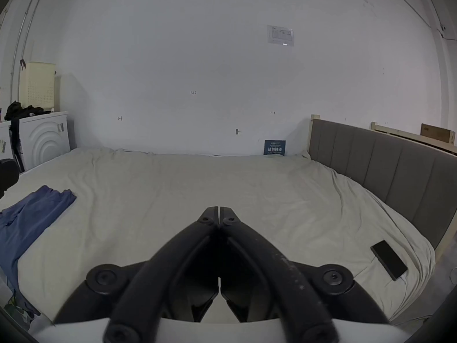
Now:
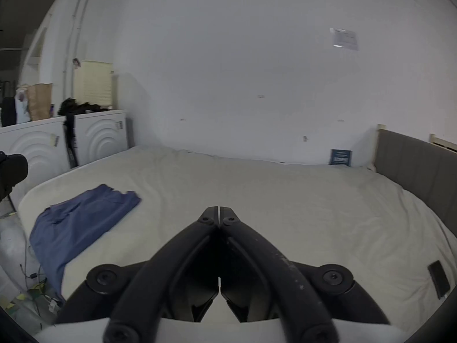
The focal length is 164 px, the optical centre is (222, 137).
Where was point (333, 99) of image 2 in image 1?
[264, 93]
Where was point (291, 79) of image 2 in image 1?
[222, 75]
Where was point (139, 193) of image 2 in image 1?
[74, 191]
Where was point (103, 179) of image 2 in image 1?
[44, 181]
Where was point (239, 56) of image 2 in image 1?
[173, 54]
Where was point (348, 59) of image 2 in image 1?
[282, 54]
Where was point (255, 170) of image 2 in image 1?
[186, 163]
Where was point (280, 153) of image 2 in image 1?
[214, 146]
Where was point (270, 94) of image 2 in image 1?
[201, 90]
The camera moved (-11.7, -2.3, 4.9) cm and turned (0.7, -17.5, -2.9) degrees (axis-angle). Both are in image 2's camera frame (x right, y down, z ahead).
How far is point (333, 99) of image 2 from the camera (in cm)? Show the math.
Match in image 1: (264, 93)
Lens distortion: too large to triangulate
Depth by eye ≈ 98.5 cm
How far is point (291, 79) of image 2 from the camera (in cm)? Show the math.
Match in image 1: (222, 75)
Lens distortion: too large to triangulate
Depth by eye ≈ 105.5 cm
